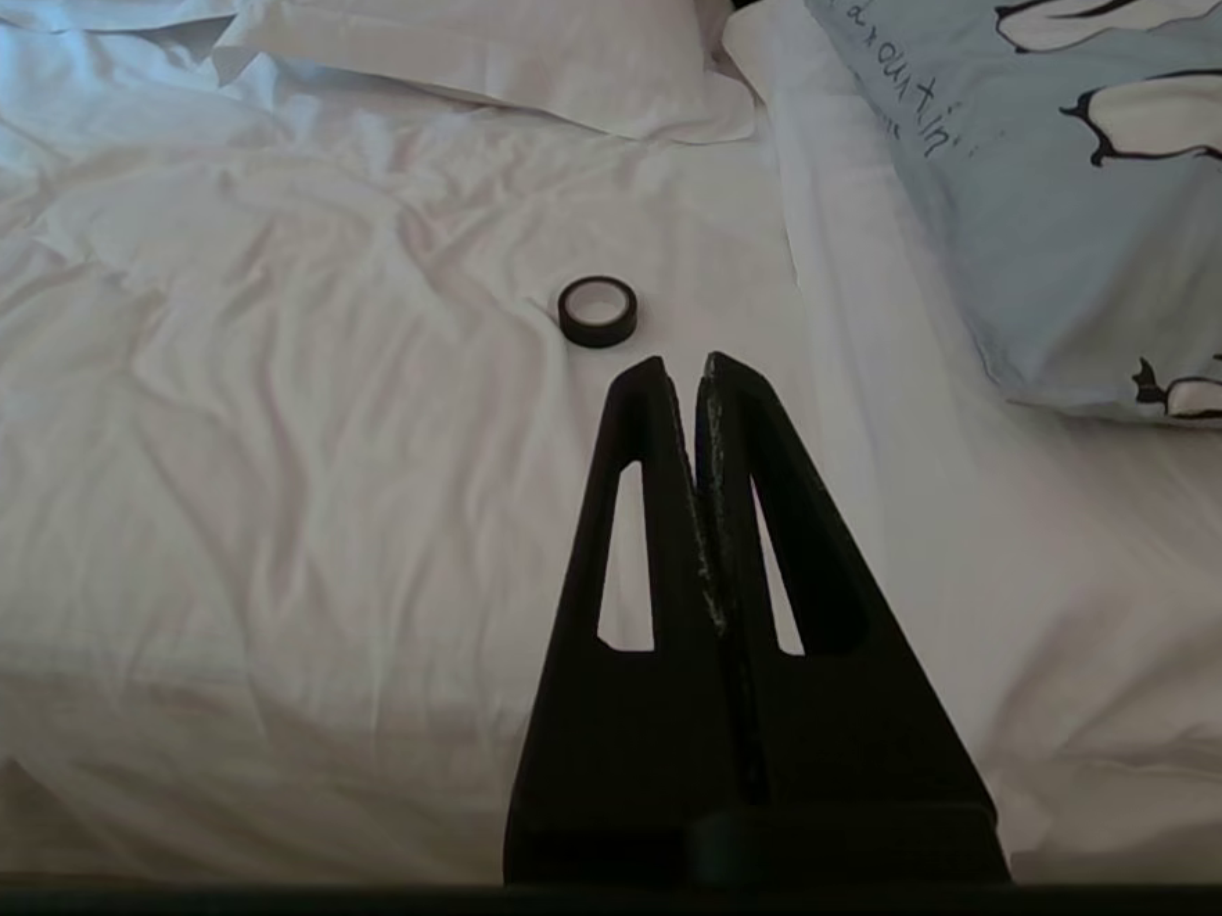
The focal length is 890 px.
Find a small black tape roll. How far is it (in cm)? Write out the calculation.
Location: (599, 312)
Edges: (557, 312), (638, 312)
Size in the image = 638 - 557 = 81 px
True size: about 5.5 cm
Depth = focal length * true size / size in the image = 890 * 5.5 / 81 = 60.4 cm
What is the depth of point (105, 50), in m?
0.886
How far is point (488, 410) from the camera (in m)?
0.552
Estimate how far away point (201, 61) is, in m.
0.887
